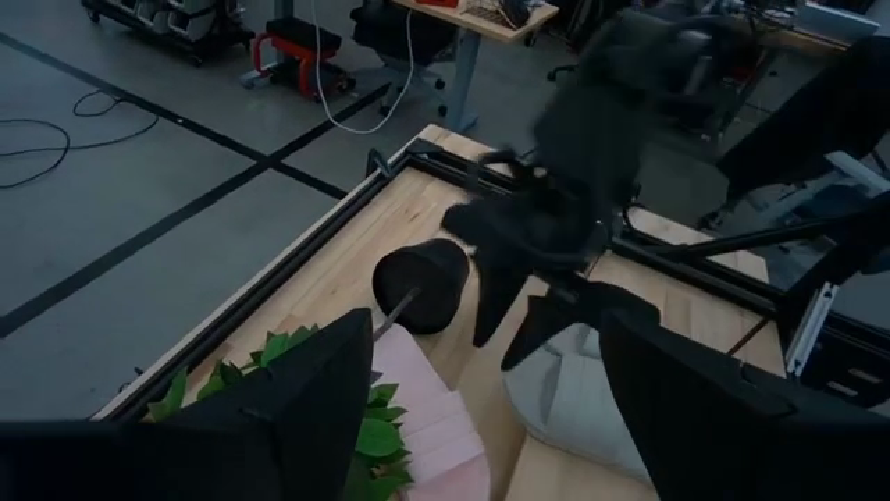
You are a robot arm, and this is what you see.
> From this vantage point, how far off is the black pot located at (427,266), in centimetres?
56.4 centimetres from the camera.
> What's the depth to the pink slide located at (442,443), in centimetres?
That's 46.1 centimetres.
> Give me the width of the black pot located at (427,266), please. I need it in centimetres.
About 12.3 centimetres, judging by the image.
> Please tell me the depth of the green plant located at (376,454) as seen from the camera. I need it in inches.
Roughly 13.2 inches.
